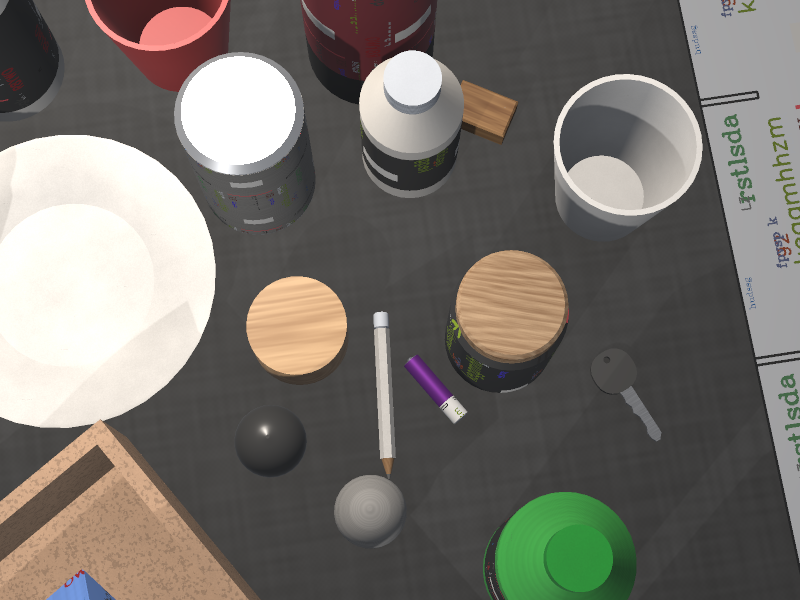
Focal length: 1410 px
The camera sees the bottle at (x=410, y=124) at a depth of 73.6 cm.
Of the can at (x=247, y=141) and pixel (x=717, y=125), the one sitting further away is pixel (x=717, y=125).
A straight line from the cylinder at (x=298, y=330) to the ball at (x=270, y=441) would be 6.4 cm long.
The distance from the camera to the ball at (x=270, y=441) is 75.8 cm.
